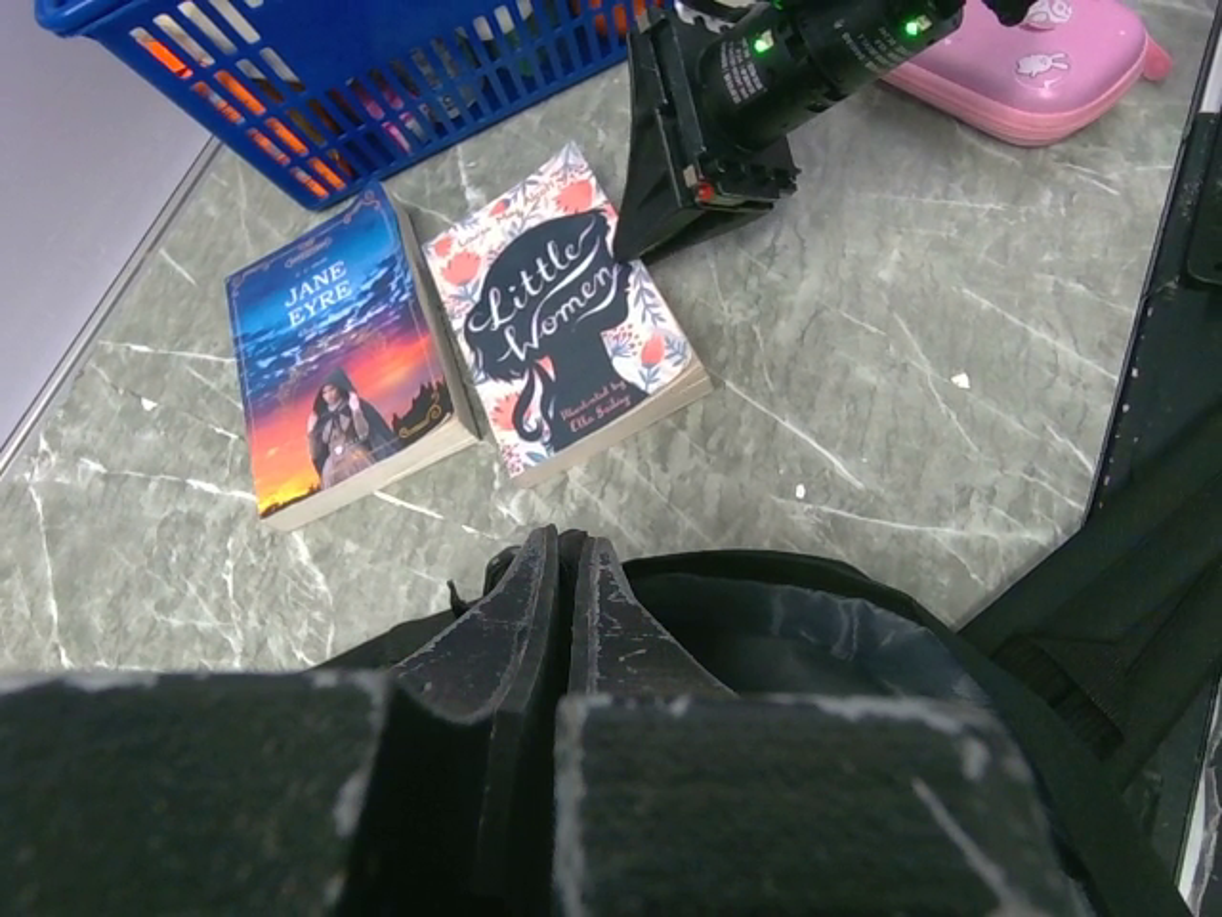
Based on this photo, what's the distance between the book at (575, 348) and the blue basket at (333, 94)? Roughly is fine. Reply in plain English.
The real-world distance between the book at (575, 348) and the blue basket at (333, 94) is approximately 26 centimeters.
